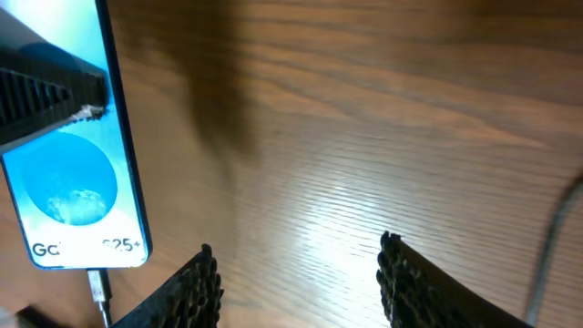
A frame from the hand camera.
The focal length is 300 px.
**Question:** Which way should the end effector shift to line up with the phone at <71, 169>, left or right?
**Answer:** left

